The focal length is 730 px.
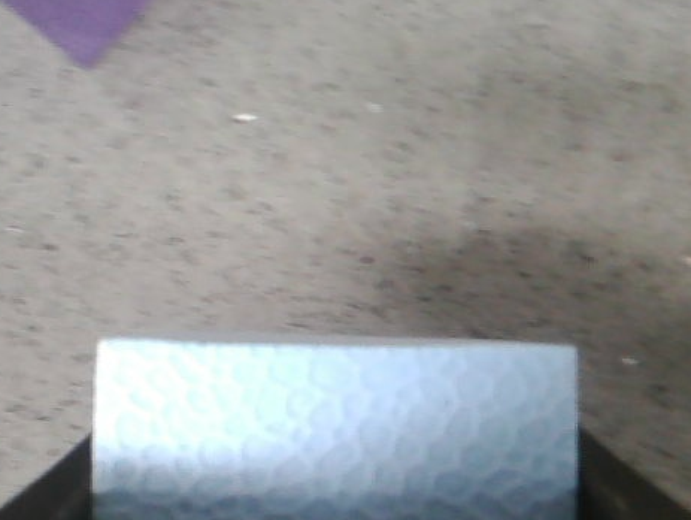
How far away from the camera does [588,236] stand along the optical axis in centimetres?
23.3

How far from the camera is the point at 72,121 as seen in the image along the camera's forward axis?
260 millimetres

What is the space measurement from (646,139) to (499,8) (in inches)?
2.55

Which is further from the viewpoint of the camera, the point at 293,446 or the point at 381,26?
the point at 381,26

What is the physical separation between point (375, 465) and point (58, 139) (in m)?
0.211

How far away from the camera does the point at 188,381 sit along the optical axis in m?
0.089

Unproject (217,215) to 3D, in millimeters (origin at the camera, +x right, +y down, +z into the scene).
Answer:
(-44, -15, 248)

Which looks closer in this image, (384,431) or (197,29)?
(384,431)

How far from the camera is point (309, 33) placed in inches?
10.00

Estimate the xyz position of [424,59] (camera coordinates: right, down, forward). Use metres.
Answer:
(0.027, -0.068, 0.248)

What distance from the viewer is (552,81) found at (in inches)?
9.51

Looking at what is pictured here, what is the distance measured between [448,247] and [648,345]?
0.067 meters

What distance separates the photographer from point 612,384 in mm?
225

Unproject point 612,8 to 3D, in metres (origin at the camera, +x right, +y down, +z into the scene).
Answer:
(0.087, -0.082, 0.243)

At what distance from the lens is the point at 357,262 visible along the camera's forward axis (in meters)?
0.240

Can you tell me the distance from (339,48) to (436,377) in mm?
184

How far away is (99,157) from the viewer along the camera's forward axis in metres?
0.256

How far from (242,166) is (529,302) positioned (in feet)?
0.343

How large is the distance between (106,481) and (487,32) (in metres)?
0.203

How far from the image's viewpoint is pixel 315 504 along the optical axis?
3.46 inches

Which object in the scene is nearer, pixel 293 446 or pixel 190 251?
pixel 293 446
